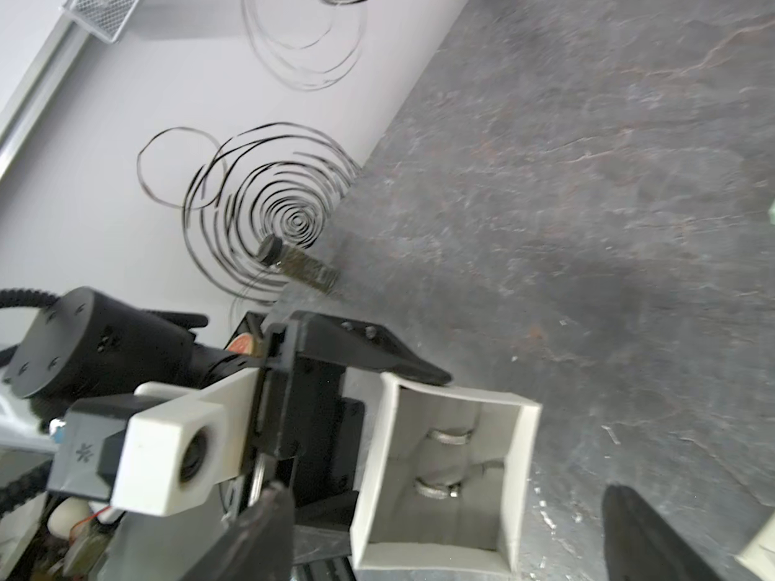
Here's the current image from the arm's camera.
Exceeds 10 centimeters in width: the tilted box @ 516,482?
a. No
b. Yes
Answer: a.
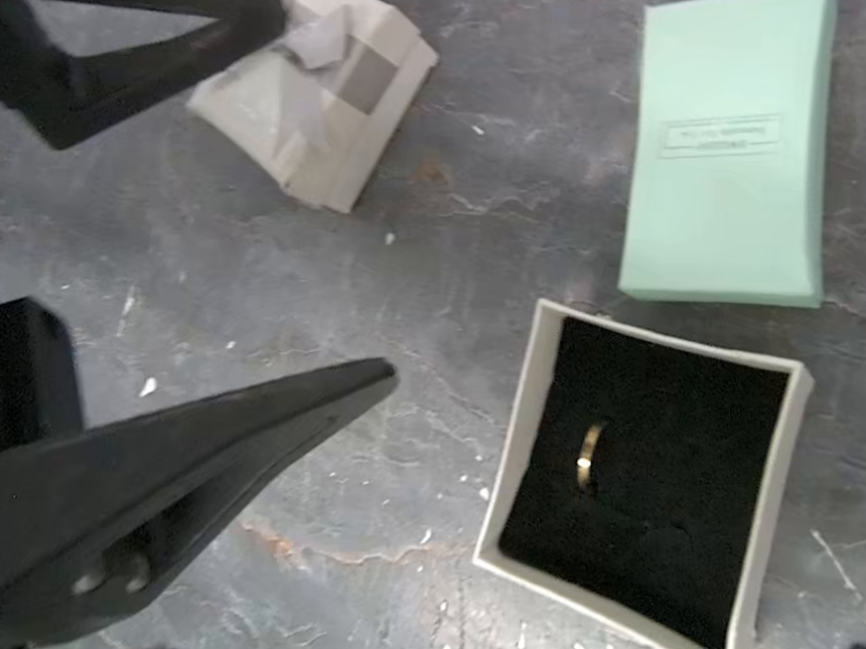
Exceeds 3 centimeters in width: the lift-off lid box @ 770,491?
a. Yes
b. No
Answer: a.
